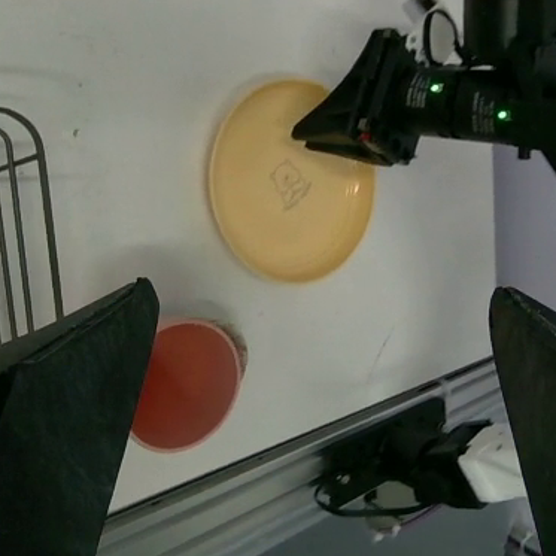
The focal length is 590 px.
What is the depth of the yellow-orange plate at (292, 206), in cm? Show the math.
Physical size ≈ 19.8 cm
Edges: (238, 103), (337, 267)
Size in the image = √((337 - 238)² + (267 - 103)²) = 192 px
Distance = focal length × physical size / size in the image = 590 × 19.8 / 192 = 60.8 cm
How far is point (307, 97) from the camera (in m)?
0.59
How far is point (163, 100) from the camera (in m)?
0.50
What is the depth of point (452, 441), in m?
0.60
